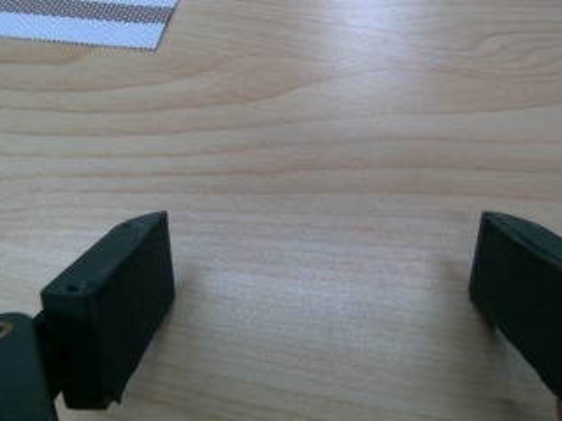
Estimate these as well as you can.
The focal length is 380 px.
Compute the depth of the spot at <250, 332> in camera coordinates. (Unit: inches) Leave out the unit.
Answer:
3.8
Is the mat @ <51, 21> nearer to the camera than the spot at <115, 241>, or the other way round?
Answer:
spot at <115, 241>
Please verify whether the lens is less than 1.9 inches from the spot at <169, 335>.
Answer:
No.
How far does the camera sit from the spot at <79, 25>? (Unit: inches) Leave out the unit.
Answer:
6.2
